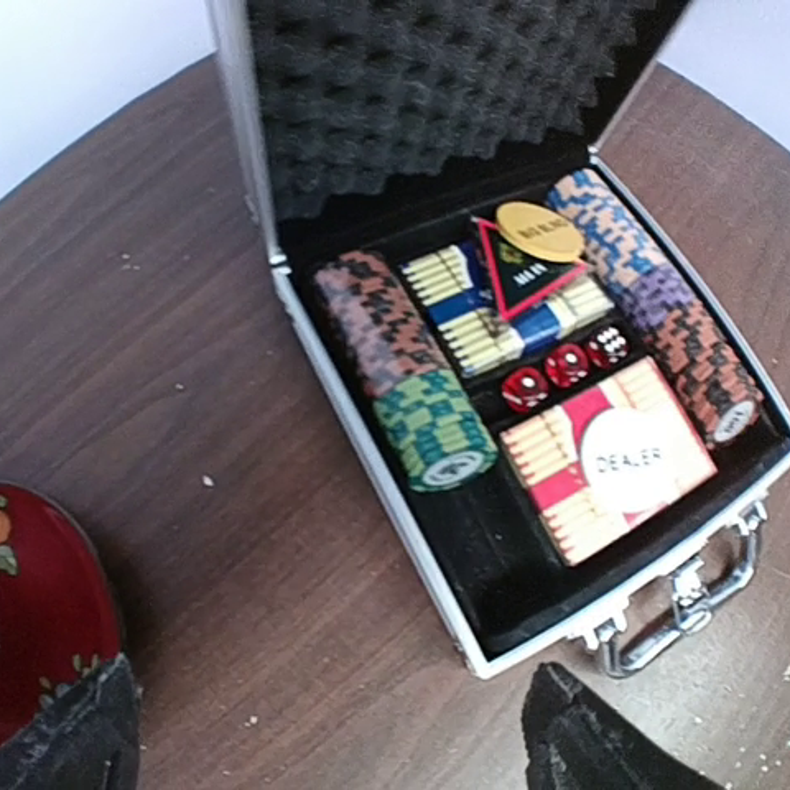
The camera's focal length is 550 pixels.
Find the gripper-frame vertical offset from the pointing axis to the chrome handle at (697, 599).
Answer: 2.7 inches down
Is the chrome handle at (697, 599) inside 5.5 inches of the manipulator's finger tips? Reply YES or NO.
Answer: NO
